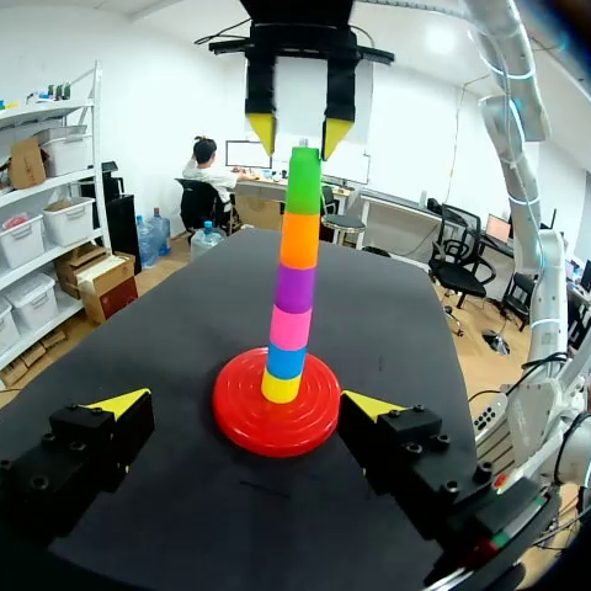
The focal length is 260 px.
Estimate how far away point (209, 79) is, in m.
2.411
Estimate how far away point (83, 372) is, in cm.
33.2
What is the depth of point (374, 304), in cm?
56.4
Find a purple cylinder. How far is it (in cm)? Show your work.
Pixel: (294, 282)
Opposite edges: (292, 313), (297, 270)
Apparent size = √((297 - 292)² + (313 - 270)²) = 43 px
Actual size ≈ 4.1 cm
Distance = focal length · actual size / apparent size = 260 · 4.1 / 43 = 24.8 cm
